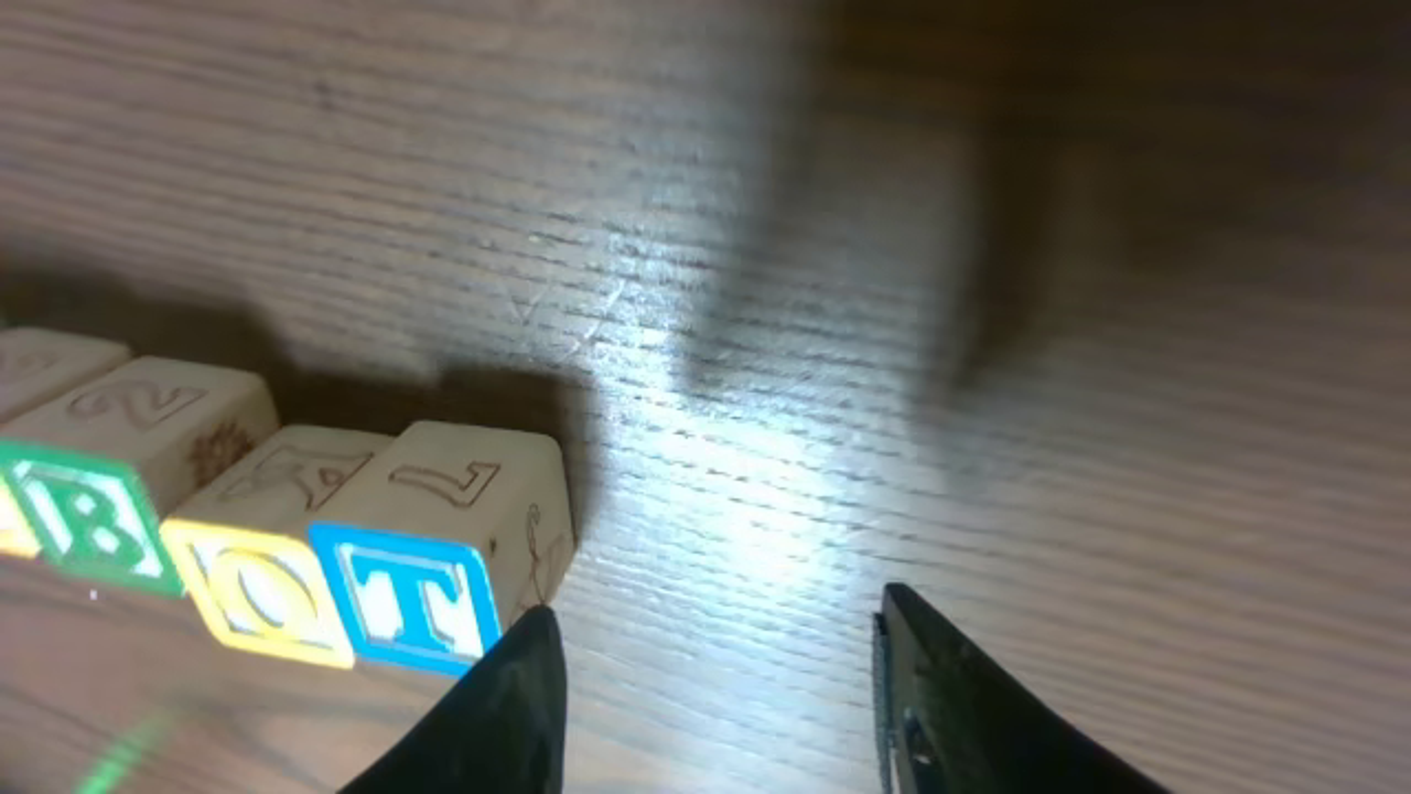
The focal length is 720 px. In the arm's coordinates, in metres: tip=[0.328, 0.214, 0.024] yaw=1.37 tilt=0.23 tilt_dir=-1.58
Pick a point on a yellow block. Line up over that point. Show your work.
Yellow block: at (252, 574)
Going straight down, the gripper lands at: (744, 501)
Gap right in the image ≈ -0.075 m
Gap up in the image ≈ -0.005 m
Image right, in the arm's axes = (cos(yaw), sin(yaw)) = (cos(1.37), sin(1.37)) = (0.199, 0.980)
Image up, in the arm's axes = (-sin(yaw), cos(yaw)) = (-0.980, 0.199)
Move = gap right * image right + gap up * image up = -0.075 * (0.199, 0.980) + (-0.005) * (-0.980, 0.199) = (-0.010, -0.074) m
Target = tip + move = (0.328, 0.214) + (-0.010, -0.074) = (0.318, 0.140) m
Length of the move = sqrt((-0.010)^2 + (-0.074)^2) = 0.075 m
Lined up already (within 0.02 m)? 0.075 >= 0.02, so no
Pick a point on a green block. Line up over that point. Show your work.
Green block: at (80, 495)
Going straight down, the gripper lands at: (744, 501)
Gap right in the image ≈ -0.102 m
Gap up in the image ≈ 0.007 m
Image right, in the arm's axes = (cos(yaw), sin(yaw)) = (cos(1.37), sin(1.37)) = (0.199, 0.980)
Image up, in the arm's axes = (-sin(yaw), cos(yaw)) = (-0.980, 0.199)
Move = gap right * image right + gap up * image up = -0.102 * (0.199, 0.980) + 0.007 * (-0.980, 0.199) = (-0.027, -0.099) m
Target = tip + move = (0.328, 0.214) + (-0.027, -0.099) = (0.301, 0.115) m
Length of the move = sqrt((-0.027)^2 + (-0.099)^2) = 0.103 m
Lined up already (within 0.02 m)? 0.103 >= 0.02, so no
